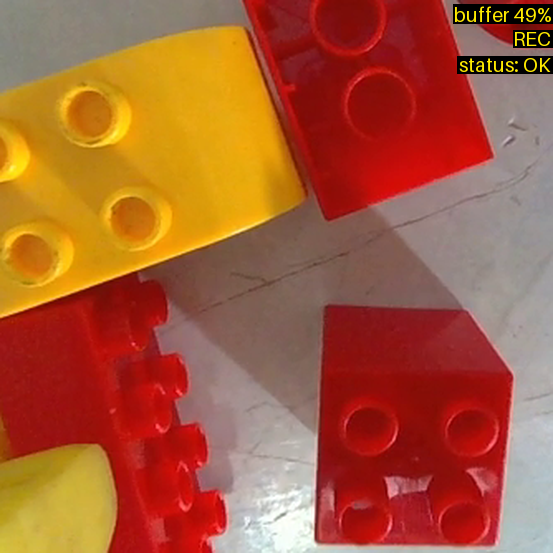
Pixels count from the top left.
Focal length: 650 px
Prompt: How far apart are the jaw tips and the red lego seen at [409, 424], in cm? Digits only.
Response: 1.3

